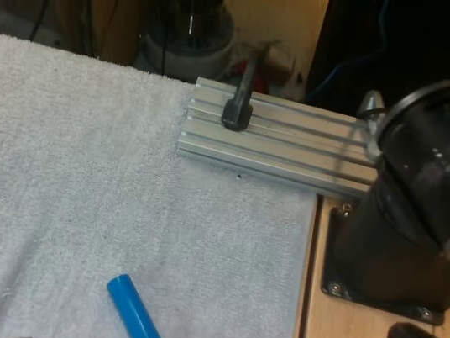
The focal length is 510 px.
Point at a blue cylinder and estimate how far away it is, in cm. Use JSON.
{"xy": [141, 328], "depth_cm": 33.8}
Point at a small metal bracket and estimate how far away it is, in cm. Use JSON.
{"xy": [333, 286], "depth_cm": 38.0}
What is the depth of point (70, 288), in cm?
36.2
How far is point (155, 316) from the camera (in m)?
0.357
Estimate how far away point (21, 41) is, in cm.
48.6
